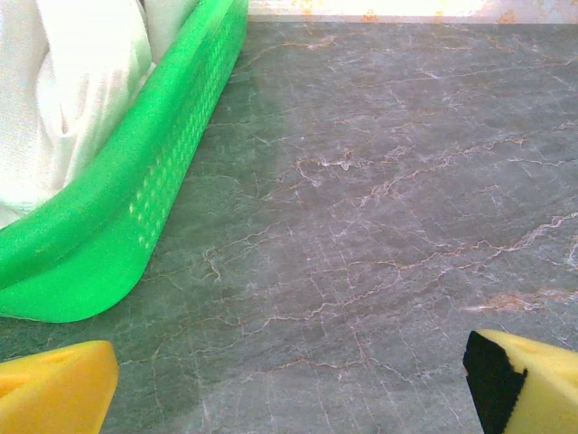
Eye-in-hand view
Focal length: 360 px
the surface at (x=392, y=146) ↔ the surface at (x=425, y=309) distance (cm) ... 12
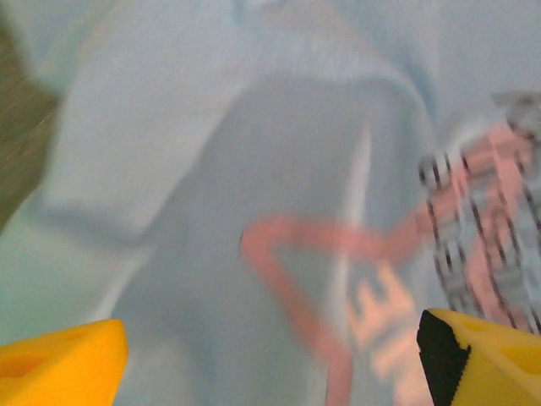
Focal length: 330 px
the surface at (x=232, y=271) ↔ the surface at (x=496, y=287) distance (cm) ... 11
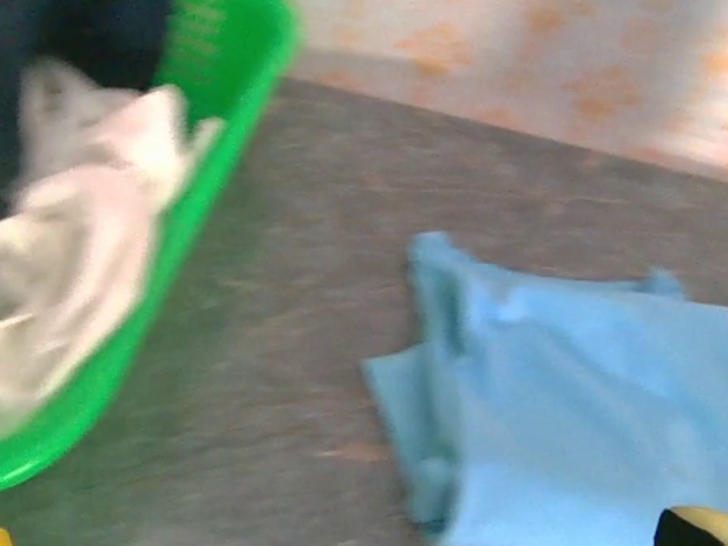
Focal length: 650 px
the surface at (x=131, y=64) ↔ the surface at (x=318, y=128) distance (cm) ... 17
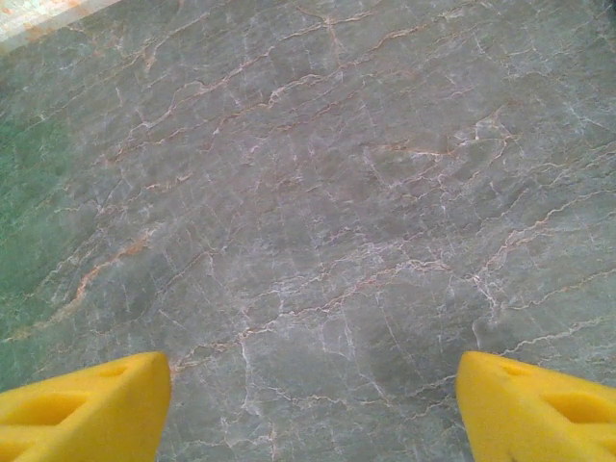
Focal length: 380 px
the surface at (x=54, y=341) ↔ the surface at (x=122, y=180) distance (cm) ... 14
